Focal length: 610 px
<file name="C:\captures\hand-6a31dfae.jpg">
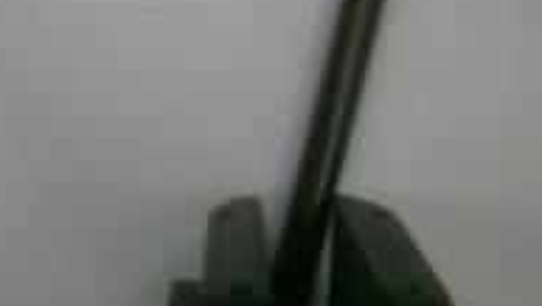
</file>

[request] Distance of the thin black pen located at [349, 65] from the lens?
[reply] Around 4.4 in.
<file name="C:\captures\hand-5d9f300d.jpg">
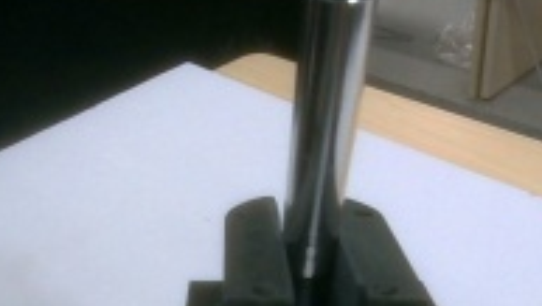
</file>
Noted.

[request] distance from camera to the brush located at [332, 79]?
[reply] It's about 2.9 in away.
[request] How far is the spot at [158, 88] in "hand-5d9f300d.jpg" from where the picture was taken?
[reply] Maybe 24.9 in.
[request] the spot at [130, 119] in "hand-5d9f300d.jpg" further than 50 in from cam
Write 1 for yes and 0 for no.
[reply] 0
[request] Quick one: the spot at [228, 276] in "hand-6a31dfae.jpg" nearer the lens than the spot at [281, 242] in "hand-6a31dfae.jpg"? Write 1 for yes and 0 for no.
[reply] 1
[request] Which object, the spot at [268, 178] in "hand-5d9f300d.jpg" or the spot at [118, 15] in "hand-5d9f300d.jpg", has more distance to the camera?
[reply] Looks like the spot at [118, 15] in "hand-5d9f300d.jpg".
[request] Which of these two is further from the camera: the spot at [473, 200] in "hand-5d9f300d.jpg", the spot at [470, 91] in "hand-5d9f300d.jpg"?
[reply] The spot at [470, 91] in "hand-5d9f300d.jpg".
